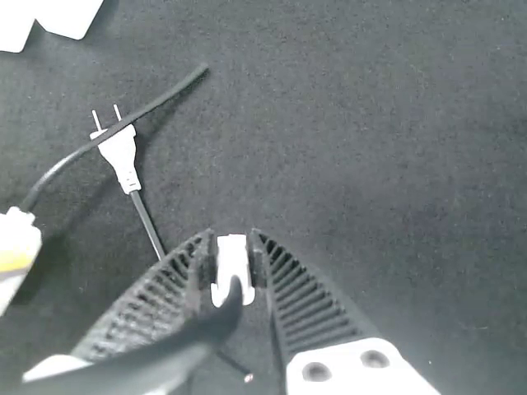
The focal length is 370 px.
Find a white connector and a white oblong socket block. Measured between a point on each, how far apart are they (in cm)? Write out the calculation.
White connector: at (118, 150), depth ~ 21.3 cm
White oblong socket block: at (68, 18), depth ~ 22.9 cm
Gap in the image plane ~ 9.0 cm
Depth gap = 22.9 - 21.3 = 1.6 cm
Straight-line distance = sqrt(gap in the image plane**2 + depth gap**2) = sqrt(9.0**2 + 1.6**2) = 9.1 cm
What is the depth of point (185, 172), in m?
0.213
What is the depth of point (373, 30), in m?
0.223
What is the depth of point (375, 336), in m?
0.087
